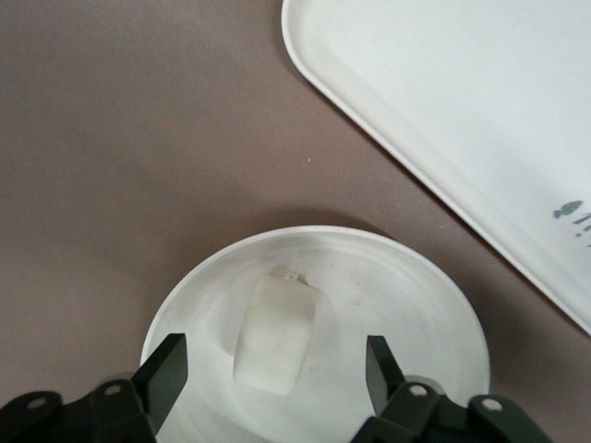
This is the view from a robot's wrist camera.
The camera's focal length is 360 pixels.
Between the bun at (277,336) and the point at (346,133), how far is it? Measure in centimetres. No need to be exact. Leave out the unit.
11

Compared with the bun at (277,336), is the point at (84,419) farther from the camera? (yes/no)
no

I want to know how far the point at (40,46) is from the camera. Measure in centimetres. No need to be exact. Leave out the unit.
18

what depth is the point at (440,358) at
Measure in centimetres. No need to be exact. Leave out the unit.
21

Of the two, the point at (129,277) and the point at (472,92), which one is farther back?
point at (129,277)

Along the viewing direction, how far away is the point at (260,38)? Measure in centimetres. No need to be exact. Leave out the unit.
18

Give the depth of the point at (346,133) relative to the camera. Measure in centimetres. No need to be exact. Leave out the unit.
19

